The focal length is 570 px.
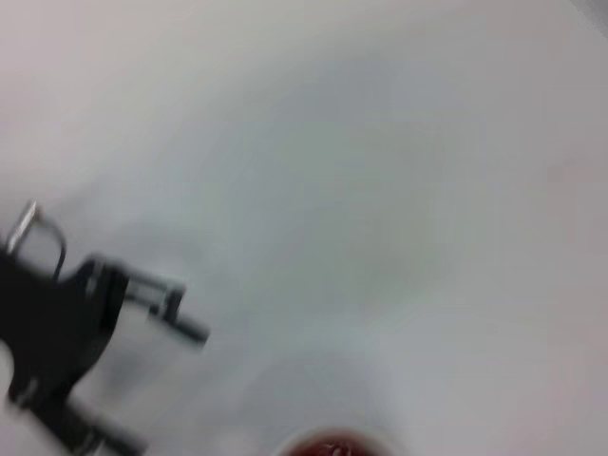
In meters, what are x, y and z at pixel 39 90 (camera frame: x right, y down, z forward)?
(-0.234, -0.120, 0.502)

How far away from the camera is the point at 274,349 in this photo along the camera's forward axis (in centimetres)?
38.9

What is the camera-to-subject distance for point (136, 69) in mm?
501

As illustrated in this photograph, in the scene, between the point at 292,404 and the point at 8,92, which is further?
the point at 8,92

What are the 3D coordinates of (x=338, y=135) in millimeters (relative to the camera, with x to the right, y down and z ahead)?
(22, -74, 455)

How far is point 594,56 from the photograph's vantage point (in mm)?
461

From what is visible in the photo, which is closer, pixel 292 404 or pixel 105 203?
pixel 292 404

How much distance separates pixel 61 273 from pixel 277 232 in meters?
0.162

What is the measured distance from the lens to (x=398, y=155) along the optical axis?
443 millimetres

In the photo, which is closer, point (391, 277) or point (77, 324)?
point (77, 324)

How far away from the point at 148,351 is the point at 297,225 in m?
0.137

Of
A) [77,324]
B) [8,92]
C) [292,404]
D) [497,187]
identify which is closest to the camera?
[77,324]

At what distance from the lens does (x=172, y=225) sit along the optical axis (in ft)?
1.431

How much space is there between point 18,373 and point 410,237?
26.0 centimetres

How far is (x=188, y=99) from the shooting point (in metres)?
0.483

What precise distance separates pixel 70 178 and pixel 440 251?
29.4 cm

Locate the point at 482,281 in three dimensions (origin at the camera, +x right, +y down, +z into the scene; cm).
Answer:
(11.8, 3.6, 39.7)

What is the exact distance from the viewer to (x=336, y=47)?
490mm

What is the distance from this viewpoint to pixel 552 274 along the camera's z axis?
1.295 ft

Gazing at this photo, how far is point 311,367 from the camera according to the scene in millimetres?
382

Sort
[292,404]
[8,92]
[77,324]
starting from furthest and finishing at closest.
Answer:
[8,92]
[292,404]
[77,324]

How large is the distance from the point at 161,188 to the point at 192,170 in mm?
28

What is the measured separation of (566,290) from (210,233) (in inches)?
9.96
